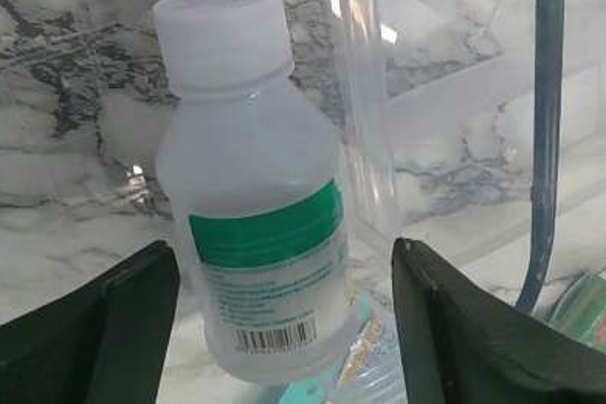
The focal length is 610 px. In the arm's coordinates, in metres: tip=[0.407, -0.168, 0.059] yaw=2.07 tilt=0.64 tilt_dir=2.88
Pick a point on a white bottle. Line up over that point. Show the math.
White bottle: pixel (250, 154)
Spot straight below the gripper: (283, 252)
Offset right in the picture ~ -0.008 m
Offset up in the picture ~ 0.028 m
Picture right, in the arm's axes = (cos(yaw), sin(yaw)) = (cos(2.07), sin(2.07)) = (-0.479, 0.878)
Picture up, in the arm's axes = (-sin(yaw), cos(yaw)) = (-0.878, -0.479)
Move = offset right * picture right + offset up * picture up = -0.008 * (-0.479, 0.878) + 0.028 * (-0.878, -0.479) = (-0.021, -0.020) m
Goal = tip + move = (0.407, -0.168) + (-0.021, -0.020) = (0.386, -0.188) m
Distance to move = sqrt((-0.021)**2 + (-0.020)**2) = 0.029 m
Lined up to begin with (within 0.02 m)? 0.029 >= 0.02, so no
